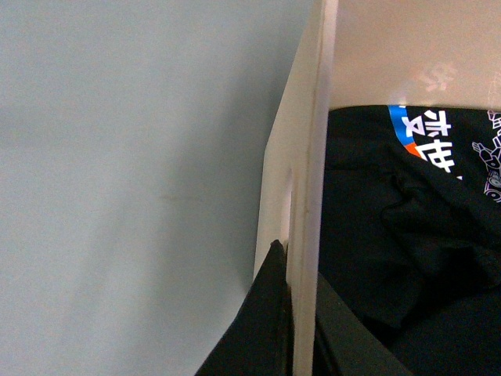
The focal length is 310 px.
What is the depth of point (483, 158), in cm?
26.1
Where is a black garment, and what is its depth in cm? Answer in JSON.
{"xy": [411, 235], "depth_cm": 25.6}
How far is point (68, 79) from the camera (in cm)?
33.6
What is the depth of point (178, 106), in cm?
33.7
